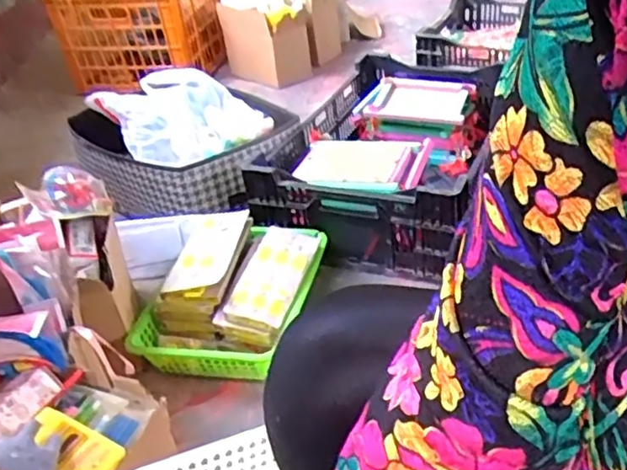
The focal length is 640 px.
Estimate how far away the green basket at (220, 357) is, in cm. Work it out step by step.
Endpoints: (126, 349), (325, 237)
Actual size ~ 36.8 cm
Apparent size = sqrt((325 - 126)**2 + (349 - 237)**2) = 228 px
Depth = focal length * actual size / apparent size = 640 * 36.8 / 228 = 103.3 cm
